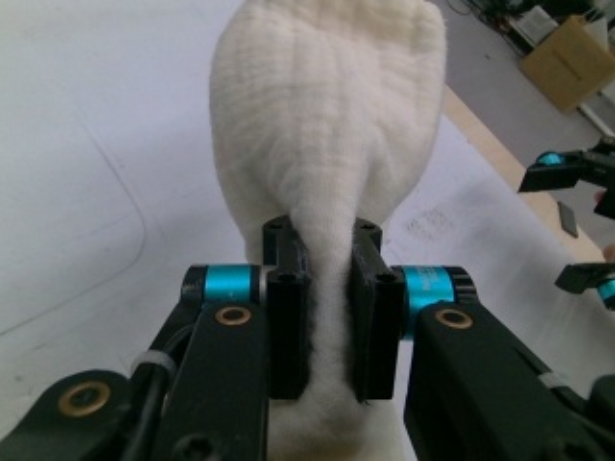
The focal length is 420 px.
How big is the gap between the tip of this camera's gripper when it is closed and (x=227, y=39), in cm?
6.7

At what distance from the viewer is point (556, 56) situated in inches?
99.70

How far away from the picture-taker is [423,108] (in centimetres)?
13.3

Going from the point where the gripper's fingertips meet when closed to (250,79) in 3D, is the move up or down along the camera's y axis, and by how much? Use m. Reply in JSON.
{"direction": "up", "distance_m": 0.048}

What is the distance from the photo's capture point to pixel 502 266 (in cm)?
33.7

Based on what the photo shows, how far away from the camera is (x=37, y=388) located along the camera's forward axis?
0.477 ft

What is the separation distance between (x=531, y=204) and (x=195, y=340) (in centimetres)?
46.5

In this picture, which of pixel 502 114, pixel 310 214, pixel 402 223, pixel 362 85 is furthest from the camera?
pixel 502 114

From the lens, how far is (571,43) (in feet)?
8.087

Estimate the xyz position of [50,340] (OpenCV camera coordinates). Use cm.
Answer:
(-10.0, 4.3, 15.5)

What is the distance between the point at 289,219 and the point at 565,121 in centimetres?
296.9

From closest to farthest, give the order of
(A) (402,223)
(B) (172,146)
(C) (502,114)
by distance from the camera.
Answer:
1. (B) (172,146)
2. (A) (402,223)
3. (C) (502,114)

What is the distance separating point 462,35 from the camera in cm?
251.7

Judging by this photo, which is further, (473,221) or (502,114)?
(502,114)

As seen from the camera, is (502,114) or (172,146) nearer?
(172,146)

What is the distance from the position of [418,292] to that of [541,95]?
2.999 m

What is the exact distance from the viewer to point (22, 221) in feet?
0.564

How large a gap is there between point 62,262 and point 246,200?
0.338 ft

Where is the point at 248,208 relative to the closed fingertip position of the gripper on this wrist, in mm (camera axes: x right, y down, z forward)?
(-19, -14, 11)

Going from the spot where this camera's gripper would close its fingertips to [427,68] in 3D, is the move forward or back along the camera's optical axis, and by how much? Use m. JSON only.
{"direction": "forward", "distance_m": 0.021}

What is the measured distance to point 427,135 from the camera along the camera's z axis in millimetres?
135

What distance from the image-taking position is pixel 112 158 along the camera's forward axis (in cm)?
21.1

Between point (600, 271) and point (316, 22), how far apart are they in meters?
0.233

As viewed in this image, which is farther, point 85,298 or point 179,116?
point 179,116

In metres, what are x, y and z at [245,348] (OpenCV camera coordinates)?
(-0.010, 0.018, 0.062)

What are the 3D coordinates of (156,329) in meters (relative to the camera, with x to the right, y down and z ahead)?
(-0.066, 0.043, 0.178)

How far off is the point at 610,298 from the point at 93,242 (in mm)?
291
